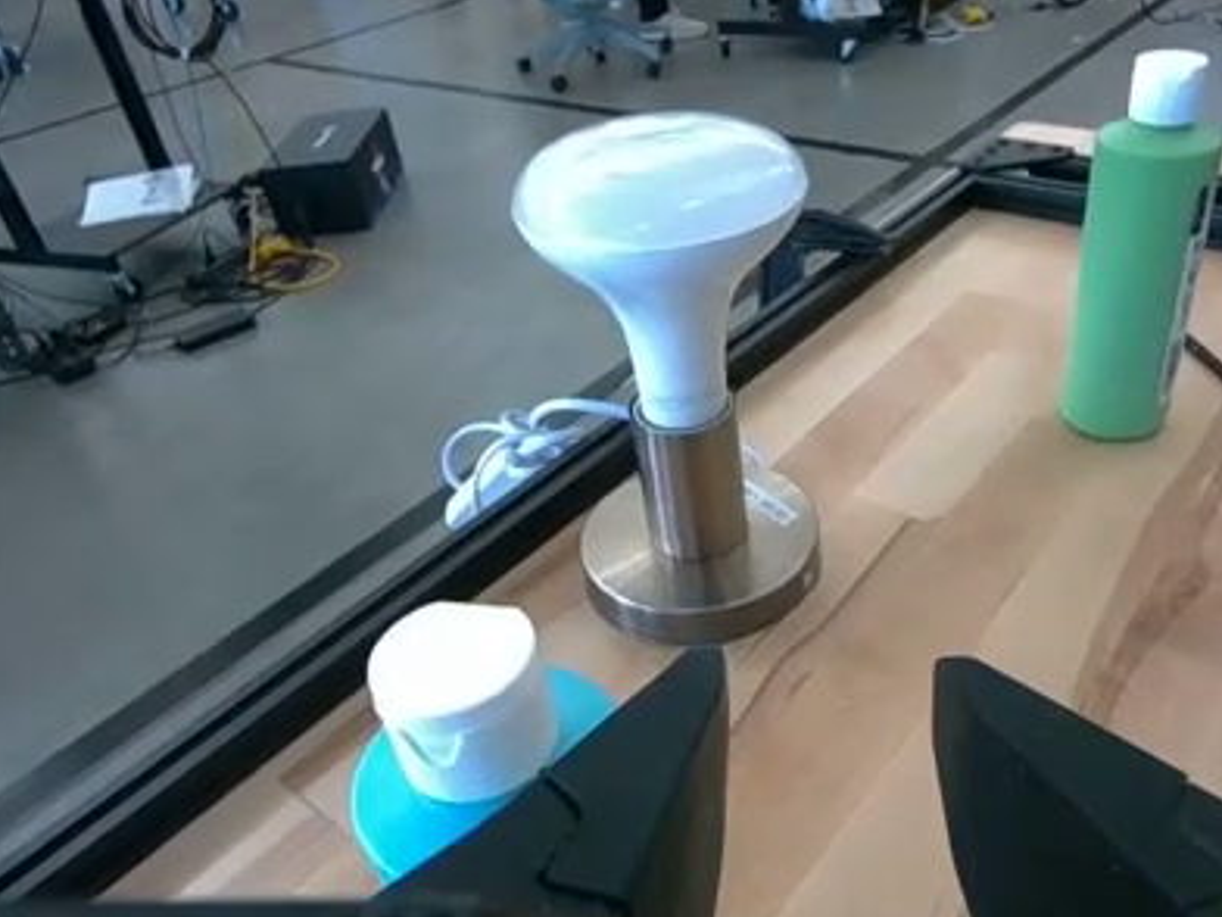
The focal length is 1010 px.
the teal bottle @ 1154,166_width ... 1.9 in
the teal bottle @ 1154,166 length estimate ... 6.5 in
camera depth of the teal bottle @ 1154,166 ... 15.4 in
